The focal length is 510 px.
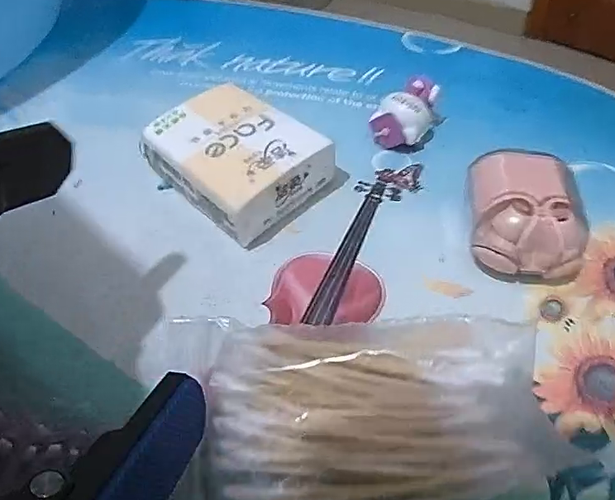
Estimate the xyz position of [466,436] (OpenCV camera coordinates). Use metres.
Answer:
(0.034, 0.043, 0.105)

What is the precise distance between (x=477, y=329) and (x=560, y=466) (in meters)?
0.040

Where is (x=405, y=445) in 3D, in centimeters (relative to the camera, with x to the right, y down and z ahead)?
(2.1, 4.5, 10.8)

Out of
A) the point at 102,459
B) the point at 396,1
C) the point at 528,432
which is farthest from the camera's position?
the point at 396,1

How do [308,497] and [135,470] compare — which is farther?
[308,497]

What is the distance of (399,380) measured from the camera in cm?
11.6

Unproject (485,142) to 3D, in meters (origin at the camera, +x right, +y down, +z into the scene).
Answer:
(0.078, -0.048, 0.210)

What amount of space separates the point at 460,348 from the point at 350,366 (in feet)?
0.089

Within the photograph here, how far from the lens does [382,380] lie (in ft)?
0.385

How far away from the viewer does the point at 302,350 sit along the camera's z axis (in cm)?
12.9

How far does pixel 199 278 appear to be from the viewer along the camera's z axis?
167 mm

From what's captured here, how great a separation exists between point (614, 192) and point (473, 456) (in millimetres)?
146

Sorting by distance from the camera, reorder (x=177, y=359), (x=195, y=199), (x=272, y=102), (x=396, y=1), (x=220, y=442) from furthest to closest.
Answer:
1. (x=396, y=1)
2. (x=272, y=102)
3. (x=195, y=199)
4. (x=177, y=359)
5. (x=220, y=442)

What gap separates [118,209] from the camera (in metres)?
0.190

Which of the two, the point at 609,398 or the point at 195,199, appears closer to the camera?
the point at 609,398

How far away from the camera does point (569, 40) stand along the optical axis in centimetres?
129.3

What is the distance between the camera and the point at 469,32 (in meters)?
1.370

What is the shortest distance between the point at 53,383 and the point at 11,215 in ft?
0.287

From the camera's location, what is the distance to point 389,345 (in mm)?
123

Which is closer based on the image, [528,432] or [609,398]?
[528,432]

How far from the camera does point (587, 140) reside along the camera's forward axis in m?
0.210

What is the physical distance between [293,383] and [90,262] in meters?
0.096

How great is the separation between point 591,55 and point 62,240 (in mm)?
1579
